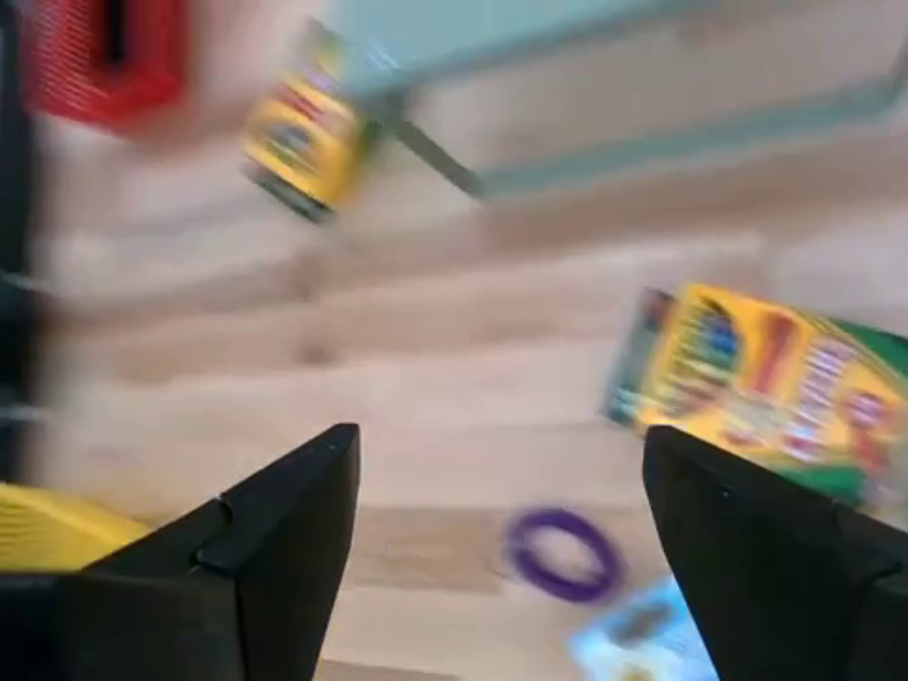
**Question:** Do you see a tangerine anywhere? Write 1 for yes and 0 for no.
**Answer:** 0

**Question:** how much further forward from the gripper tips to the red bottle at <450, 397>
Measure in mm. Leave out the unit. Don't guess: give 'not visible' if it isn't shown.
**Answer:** not visible

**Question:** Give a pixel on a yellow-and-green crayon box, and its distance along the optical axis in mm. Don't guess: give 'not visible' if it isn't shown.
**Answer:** <770, 386>, 259 millimeters

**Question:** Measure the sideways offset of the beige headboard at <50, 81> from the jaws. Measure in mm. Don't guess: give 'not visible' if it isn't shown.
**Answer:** not visible

